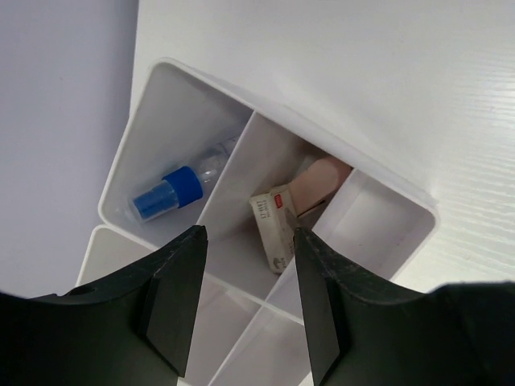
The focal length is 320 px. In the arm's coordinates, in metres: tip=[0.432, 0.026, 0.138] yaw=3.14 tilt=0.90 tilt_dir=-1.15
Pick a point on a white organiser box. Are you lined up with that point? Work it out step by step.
White organiser box: at (249, 338)
Going straight down, the gripper lands at: (301, 212)
Error right in the image ≈ -0.021 m
Error up in the image ≈ -0.078 m
Image right, in the arm's axes = (cos(yaw), sin(yaw)) = (cos(3.14), sin(3.14)) = (-1.000, 0.002)
Image up, in the arm's axes = (-sin(yaw), cos(yaw)) = (-0.002, -1.000)
Move = error right × image right + error up × image up = -0.021 × (-1.000, 0.002) + (-0.078) × (-0.002, -1.000) = (0.021, 0.078) m
Goal = tip + move = (0.432, 0.026) + (0.021, 0.078) = (0.453, 0.104) m
Length of the move = √(0.021² + 0.078²) = 0.081 m
Lined up (within 0.02 m)? 0.081 ≥ 0.02, so no
